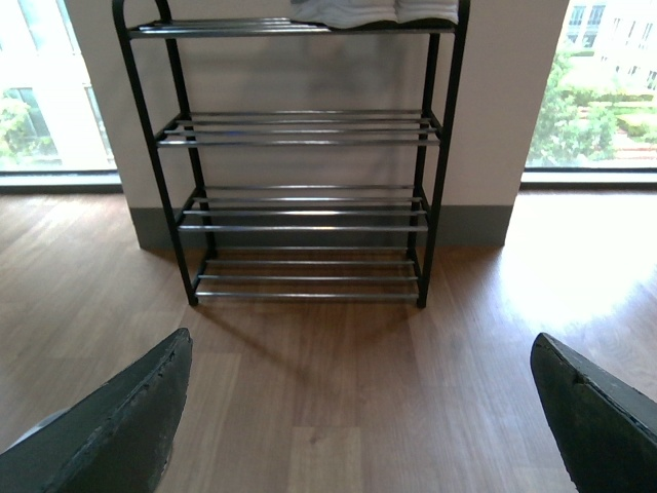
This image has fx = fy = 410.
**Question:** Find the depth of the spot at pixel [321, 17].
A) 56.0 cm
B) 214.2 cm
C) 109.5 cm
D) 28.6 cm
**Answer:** A)

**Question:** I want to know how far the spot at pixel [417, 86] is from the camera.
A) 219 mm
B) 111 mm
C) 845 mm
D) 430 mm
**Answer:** C)

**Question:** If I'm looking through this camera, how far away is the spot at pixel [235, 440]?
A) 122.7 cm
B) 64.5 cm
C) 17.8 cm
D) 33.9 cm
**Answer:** B)

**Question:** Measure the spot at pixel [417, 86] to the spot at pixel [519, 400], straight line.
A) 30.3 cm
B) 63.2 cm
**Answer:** B)

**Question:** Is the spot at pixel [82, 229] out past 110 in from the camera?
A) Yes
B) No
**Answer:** B)

